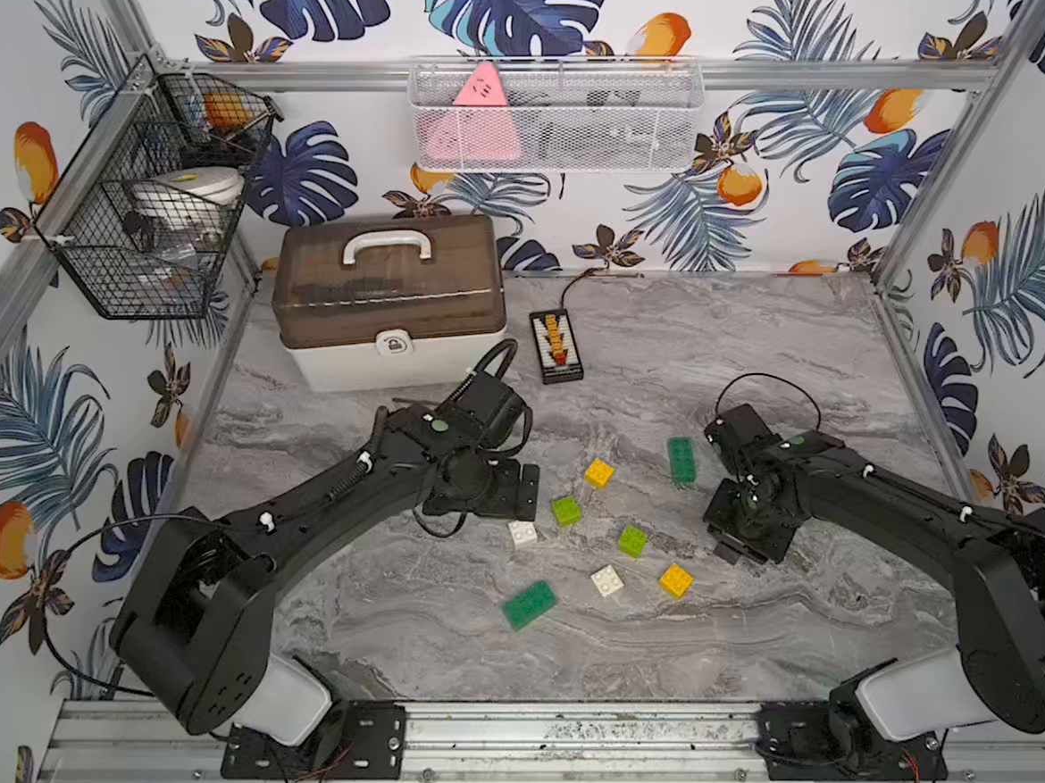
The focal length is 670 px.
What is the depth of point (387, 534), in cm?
92.7
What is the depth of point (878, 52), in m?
0.940
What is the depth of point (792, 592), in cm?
87.2
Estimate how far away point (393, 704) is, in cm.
78.9
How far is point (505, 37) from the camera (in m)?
0.921
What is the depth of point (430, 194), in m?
1.149
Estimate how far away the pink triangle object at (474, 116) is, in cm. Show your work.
Edge pixels: (474, 68), (474, 164)
Real span ≈ 12.7 cm
Span in the image = 164 - 68 = 96 px
Distance = focal length * real span / span in the image = 670 * 12.7 / 96 = 88.6 cm
